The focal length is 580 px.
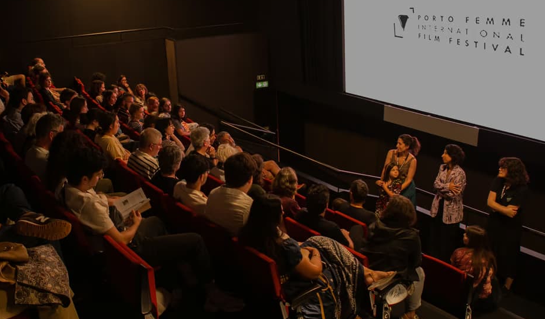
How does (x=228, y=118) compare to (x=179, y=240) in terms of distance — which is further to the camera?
(x=228, y=118)

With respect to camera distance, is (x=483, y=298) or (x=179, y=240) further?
(x=483, y=298)

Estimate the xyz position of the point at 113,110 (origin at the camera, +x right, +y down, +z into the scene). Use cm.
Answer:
(-197, -60, 711)

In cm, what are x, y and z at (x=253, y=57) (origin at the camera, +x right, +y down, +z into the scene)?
(-35, -189, 1085)

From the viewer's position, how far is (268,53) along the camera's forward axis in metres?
11.0

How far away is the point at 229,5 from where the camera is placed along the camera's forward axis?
40.2 ft

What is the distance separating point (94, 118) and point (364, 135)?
4639 mm

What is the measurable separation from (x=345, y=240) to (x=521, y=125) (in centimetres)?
334

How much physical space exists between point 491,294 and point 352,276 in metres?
1.49

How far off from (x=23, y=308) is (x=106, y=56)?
28.9 feet

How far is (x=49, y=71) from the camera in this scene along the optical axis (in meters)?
10.3

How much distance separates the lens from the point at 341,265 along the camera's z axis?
3360mm

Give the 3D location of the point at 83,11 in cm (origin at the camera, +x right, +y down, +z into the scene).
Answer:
(-351, -276, 1073)

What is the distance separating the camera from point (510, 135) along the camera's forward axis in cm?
644

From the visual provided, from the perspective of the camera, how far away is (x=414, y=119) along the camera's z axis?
25.1 ft

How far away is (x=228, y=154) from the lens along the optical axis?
5460 millimetres

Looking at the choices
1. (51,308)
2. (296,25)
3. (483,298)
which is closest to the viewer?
(51,308)

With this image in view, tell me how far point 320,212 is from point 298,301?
81 cm

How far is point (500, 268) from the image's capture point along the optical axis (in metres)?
5.47

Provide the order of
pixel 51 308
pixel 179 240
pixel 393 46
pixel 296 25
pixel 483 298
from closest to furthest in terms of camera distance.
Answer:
pixel 51 308, pixel 179 240, pixel 483 298, pixel 393 46, pixel 296 25

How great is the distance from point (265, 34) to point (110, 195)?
23.9ft

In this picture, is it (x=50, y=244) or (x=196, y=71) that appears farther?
(x=196, y=71)

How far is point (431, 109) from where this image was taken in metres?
7.44
